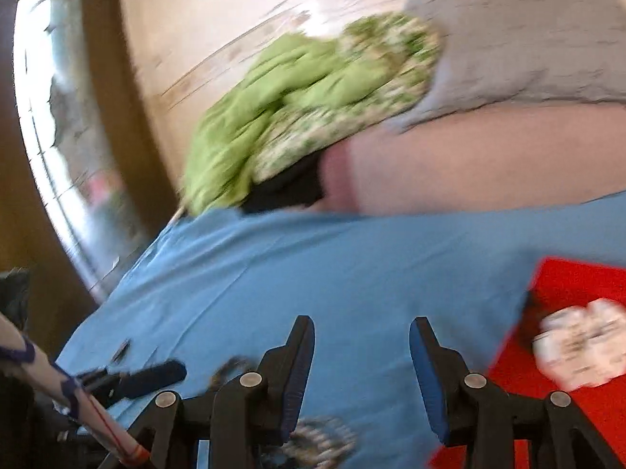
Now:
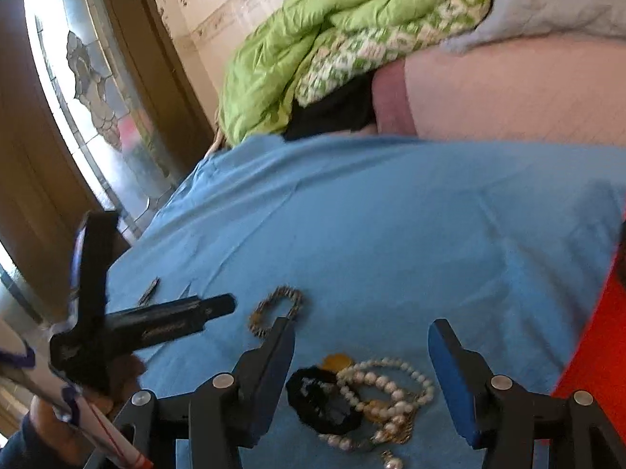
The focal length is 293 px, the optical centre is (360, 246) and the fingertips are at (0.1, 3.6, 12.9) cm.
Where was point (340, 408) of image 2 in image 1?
[281, 454]
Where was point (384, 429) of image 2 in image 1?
out of view
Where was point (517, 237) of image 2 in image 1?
[438, 308]
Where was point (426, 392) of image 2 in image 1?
[350, 441]
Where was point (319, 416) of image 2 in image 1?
[266, 459]
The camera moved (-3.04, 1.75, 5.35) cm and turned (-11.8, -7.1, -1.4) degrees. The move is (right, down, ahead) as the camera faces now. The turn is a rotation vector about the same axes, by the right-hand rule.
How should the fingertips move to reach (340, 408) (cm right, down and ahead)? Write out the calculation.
Same point in image 1: (281, 454)
Lens distortion: too large to triangulate
Depth ≈ 18.2 cm
Right of the camera ≈ -1.4 cm
Down from the camera ≈ 11.3 cm
From the fingertips = (right, down, depth) - fingertips = (-1.4, 11.3, 18.2) - (0.1, 3.6, 12.9) = (-1.5, 7.7, 5.3) cm
Would closing now pinch that exact spot? no
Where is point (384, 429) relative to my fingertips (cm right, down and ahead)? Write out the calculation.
Same point in image 1: out of view, so can't triangulate
Depth ≈ 16.4 cm
Right of the camera ≈ 1.6 cm
Down from the camera ≈ 11.9 cm
From the fingertips = (right, down, depth) - fingertips = (1.6, 11.9, 16.4) - (0.1, 3.6, 12.9) = (1.5, 8.3, 3.5) cm
Would closing now pinch that exact spot? no
